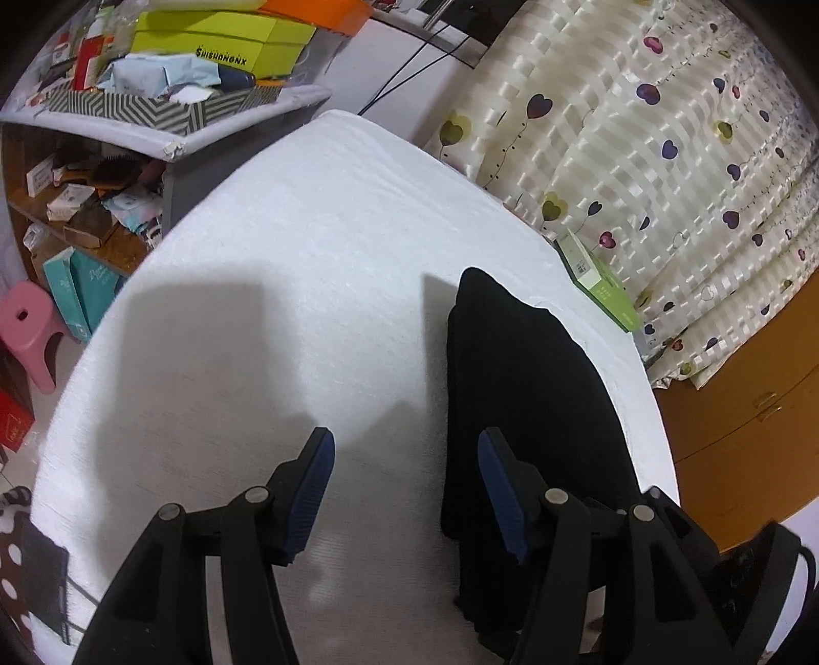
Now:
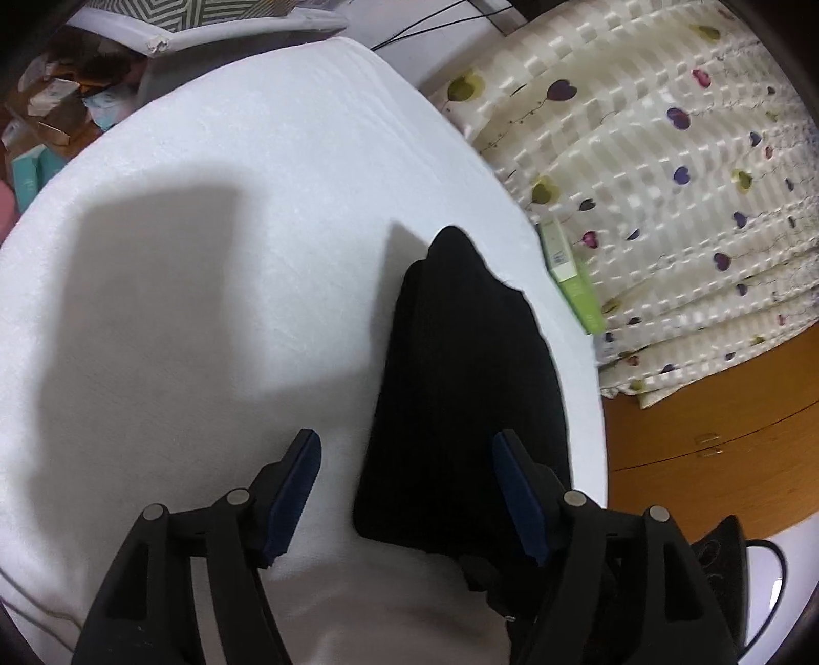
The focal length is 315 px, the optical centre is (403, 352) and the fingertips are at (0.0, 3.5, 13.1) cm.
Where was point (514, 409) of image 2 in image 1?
[557, 416]
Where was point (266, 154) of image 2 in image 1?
[311, 242]
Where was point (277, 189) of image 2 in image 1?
[330, 271]
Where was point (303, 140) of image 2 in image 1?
[338, 224]
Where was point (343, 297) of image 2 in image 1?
[403, 349]
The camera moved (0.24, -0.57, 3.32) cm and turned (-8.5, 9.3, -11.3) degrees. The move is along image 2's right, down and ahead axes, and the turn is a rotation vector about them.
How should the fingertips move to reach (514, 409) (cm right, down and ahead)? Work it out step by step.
Same point in image 1: (557, 416)
Lens distortion: too large to triangulate
Estimated depth ≈ 14.9 cm
Right of the camera ≈ 5.6 cm
Down from the camera ≈ 2.9 cm
From the fingertips = (right, down, depth) - fingertips = (5.6, 2.9, 14.9) - (0.0, 3.5, 13.1) = (5.6, -0.6, 1.8) cm
Between the fingers? no
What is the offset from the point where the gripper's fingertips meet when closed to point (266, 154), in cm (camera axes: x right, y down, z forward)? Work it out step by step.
Same point in image 1: (311, 242)
Lens distortion: too large to triangulate
Estimated depth ≈ 13.2 cm
Right of the camera ≈ -7.3 cm
Down from the camera ≈ -10.6 cm
From the fingertips = (right, down, depth) - fingertips = (-7.3, -10.6, 13.2) - (0.0, 3.5, 13.1) = (-7.3, -14.1, 0.1) cm
Between the fingers? no
